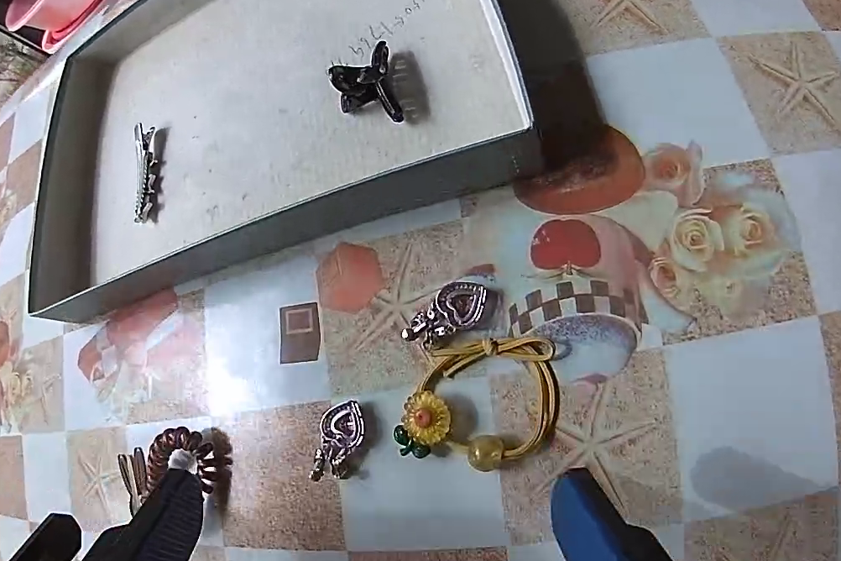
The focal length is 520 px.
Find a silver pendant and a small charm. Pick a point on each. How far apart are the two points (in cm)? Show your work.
Silver pendant: pixel (456, 306), depth: about 19.2 cm
Small charm: pixel (344, 420), depth: about 20.3 cm
Difference in the image plane: about 6.1 cm
Depth difference = 20.3 - 19.2 = 1.1 cm
Straight-line distance = sqrt(difference in the image plane^2 + depth difference^2) = sqrt(6.1^2 + 1.1^2) = 6.2 cm
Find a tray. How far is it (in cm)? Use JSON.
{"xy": [222, 56], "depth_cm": 26.6}
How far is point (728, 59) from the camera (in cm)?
15.8
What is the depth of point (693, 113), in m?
0.164
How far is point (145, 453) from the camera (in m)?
0.252
